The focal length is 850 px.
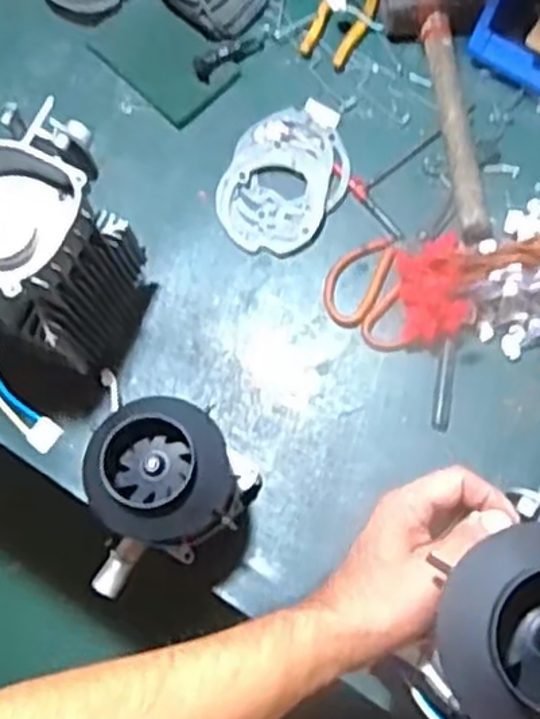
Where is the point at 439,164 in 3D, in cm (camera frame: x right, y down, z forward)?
(16.9, -19.3, 82.0)

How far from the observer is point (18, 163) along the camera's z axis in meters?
0.66

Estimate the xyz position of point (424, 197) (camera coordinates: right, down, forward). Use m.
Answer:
(0.153, -0.159, 0.813)

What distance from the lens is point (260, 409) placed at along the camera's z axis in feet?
2.58

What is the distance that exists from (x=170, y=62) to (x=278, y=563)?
0.52m

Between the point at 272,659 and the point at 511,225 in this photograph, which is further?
the point at 511,225

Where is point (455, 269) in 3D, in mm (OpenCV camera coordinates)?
(161, -78, 715)

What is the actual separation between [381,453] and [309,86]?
1.261 feet

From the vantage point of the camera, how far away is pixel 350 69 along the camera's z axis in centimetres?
86.8

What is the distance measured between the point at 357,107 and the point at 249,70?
0.12 m

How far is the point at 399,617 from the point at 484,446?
1.055ft

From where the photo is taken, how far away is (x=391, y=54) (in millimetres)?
869

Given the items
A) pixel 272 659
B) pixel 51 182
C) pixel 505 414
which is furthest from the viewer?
pixel 505 414

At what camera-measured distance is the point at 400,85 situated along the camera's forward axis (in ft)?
2.82

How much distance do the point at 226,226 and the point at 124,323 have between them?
0.461 feet

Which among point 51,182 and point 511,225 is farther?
point 511,225

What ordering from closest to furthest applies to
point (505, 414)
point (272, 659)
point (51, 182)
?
point (272, 659) < point (51, 182) < point (505, 414)

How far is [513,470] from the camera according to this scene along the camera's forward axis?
0.75m

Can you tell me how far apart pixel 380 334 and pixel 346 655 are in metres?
0.38

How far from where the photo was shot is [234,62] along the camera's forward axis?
0.87 m

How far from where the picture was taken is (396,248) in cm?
80.6

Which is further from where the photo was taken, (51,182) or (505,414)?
(505,414)

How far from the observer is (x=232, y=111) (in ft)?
2.82
